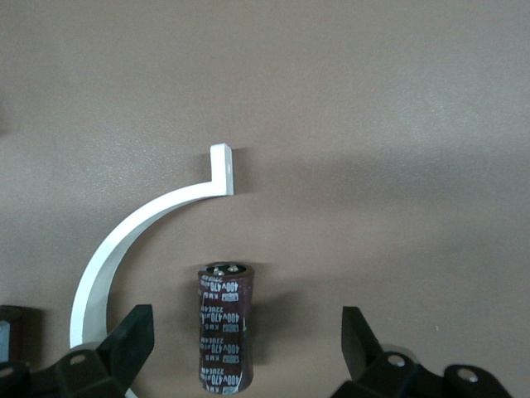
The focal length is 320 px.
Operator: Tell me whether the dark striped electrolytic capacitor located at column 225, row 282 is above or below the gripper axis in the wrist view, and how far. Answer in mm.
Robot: 23 mm up.
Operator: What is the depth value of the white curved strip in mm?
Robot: About 165 mm.
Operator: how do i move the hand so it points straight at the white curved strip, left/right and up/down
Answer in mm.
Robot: 82 mm left, 6 mm up.
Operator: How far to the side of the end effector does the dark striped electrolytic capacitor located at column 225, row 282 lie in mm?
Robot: 10 mm left.
